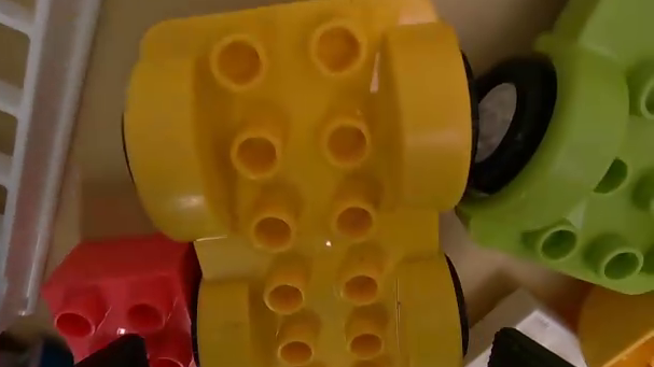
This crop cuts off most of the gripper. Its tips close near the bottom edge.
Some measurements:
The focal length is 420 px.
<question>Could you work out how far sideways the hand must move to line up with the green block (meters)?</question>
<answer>0.042 right</answer>
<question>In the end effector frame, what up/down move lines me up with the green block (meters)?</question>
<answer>0.036 up</answer>
